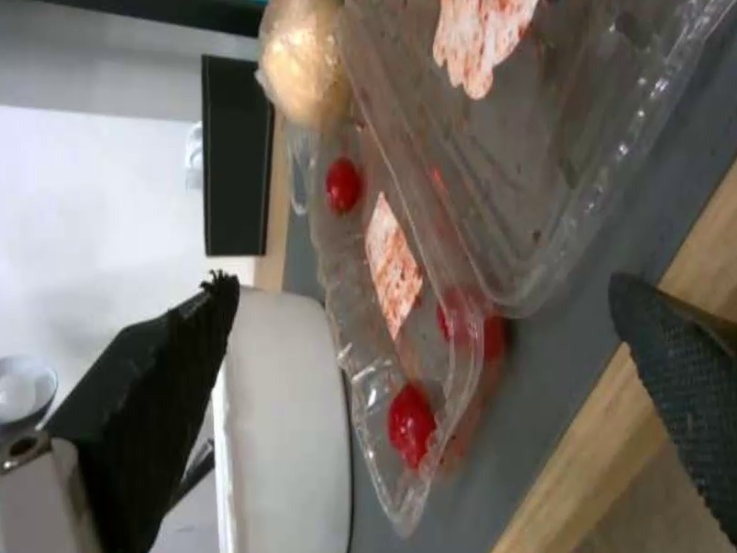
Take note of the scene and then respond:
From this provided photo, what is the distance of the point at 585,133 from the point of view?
13.3cm

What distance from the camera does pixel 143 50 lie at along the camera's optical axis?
863 mm

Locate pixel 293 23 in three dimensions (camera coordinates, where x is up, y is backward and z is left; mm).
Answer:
(135, -322, 53)

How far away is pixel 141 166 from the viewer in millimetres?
778

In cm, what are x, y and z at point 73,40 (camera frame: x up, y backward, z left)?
(30.8, -80.4, 51.3)

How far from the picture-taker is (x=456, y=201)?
196 millimetres

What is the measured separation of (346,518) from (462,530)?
0.152 meters

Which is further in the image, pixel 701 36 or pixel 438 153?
pixel 438 153

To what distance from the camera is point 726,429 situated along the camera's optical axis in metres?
0.078

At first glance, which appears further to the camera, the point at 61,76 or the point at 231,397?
the point at 61,76

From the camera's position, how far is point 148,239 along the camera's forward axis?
2.770ft

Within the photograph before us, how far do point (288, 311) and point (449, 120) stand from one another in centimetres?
22.0

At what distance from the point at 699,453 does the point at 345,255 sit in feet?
0.721

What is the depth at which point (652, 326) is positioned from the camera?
0.101 metres

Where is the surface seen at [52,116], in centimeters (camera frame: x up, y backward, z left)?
(18.1, -69.7, 47.5)

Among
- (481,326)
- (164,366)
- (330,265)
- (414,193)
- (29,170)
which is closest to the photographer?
(164,366)

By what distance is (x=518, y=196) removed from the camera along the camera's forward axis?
162 millimetres

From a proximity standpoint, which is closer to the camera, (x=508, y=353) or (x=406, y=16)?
(x=508, y=353)

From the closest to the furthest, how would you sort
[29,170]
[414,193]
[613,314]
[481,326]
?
[613,314] → [481,326] → [414,193] → [29,170]

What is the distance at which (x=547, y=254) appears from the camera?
0.148 meters

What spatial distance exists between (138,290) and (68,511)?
36.29 inches

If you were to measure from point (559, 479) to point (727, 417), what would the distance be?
0.079m

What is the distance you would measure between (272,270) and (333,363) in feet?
1.185
